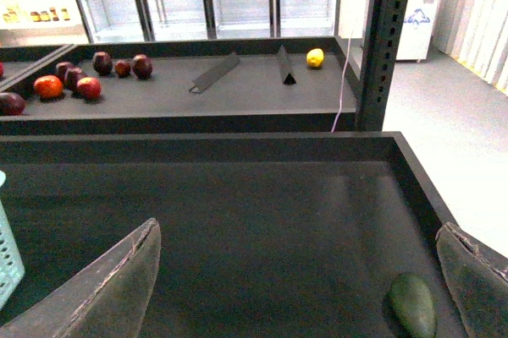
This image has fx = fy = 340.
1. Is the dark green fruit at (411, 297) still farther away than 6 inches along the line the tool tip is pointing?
yep
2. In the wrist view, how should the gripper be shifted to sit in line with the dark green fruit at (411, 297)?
right: 7.3 inches; down: 13.0 inches
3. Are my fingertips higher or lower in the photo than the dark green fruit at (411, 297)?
higher
